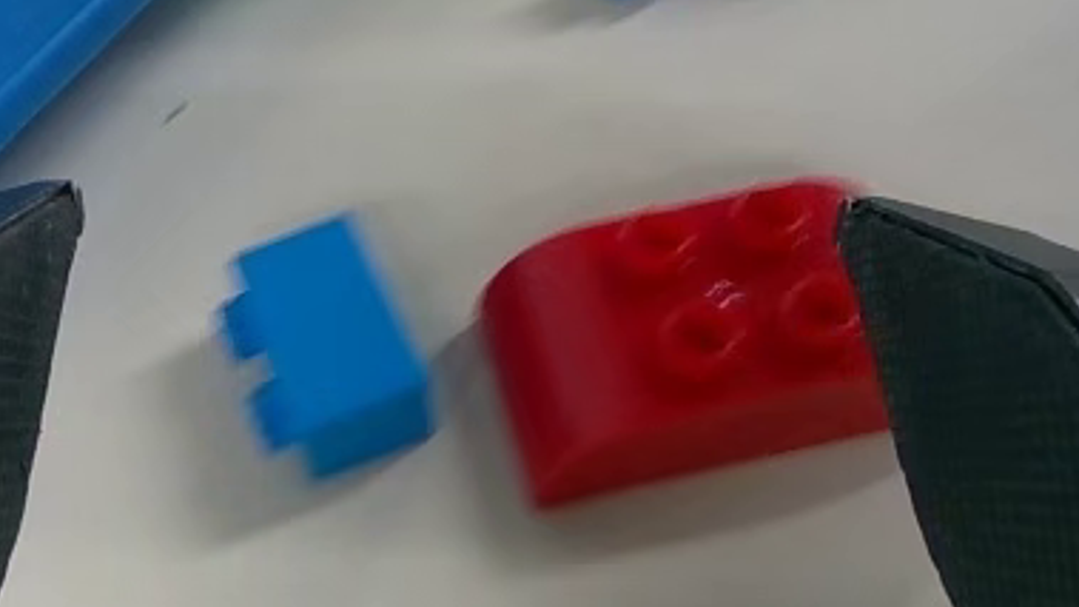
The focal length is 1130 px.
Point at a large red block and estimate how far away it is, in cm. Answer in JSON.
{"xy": [696, 329], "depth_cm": 14.2}
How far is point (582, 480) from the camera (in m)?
0.143
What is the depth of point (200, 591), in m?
0.144
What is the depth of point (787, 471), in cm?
14.5
